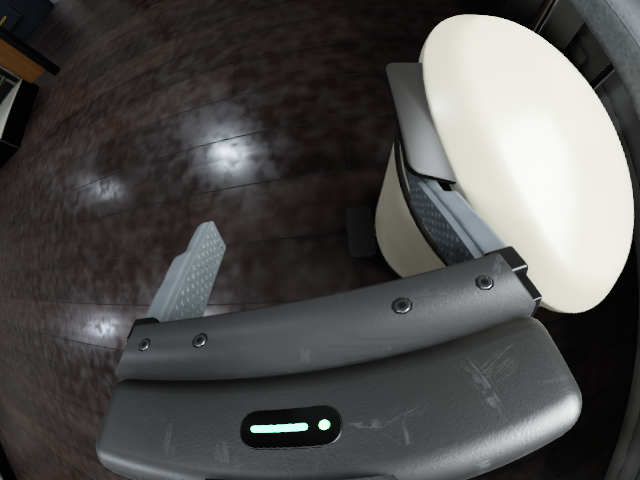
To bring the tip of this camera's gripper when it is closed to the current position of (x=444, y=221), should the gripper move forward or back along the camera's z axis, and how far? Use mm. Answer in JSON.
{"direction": "back", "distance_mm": 49}

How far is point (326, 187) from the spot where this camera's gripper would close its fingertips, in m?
0.42

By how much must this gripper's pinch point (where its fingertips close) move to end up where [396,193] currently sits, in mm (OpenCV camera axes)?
(72, -25, 86)

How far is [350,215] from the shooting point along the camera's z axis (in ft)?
1.67

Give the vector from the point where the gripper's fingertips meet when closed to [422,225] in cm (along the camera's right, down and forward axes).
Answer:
(7.9, 0.5, 4.2)

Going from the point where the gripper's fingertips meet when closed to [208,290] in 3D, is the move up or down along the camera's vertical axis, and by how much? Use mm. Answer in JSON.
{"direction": "down", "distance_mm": 41}

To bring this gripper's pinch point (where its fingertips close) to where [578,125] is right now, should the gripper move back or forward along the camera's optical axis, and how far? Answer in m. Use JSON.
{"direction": "back", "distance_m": 0.044}

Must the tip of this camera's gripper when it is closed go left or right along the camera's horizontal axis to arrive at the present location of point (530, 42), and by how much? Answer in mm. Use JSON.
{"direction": "right", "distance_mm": 156}

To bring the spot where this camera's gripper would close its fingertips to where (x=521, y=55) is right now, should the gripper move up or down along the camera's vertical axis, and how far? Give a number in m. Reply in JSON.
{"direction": "up", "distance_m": 0.101}

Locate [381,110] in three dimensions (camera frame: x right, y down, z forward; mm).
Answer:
(138, -290, 570)

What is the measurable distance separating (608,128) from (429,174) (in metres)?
0.17

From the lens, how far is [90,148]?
2.298 ft

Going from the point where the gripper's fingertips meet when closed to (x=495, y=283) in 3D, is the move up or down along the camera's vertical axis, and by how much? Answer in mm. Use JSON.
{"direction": "down", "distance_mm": 26}

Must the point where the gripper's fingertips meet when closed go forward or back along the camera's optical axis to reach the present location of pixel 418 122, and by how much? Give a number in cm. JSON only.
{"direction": "back", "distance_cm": 2.6}

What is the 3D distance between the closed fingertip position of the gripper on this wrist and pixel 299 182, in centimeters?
43.6

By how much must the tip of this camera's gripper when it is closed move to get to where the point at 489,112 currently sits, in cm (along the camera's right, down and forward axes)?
(9.0, -4.8, -4.0)

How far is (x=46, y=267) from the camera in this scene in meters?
0.68

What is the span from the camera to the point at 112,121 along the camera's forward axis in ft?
2.29

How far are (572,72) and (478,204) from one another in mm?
157

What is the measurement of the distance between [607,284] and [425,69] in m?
0.18
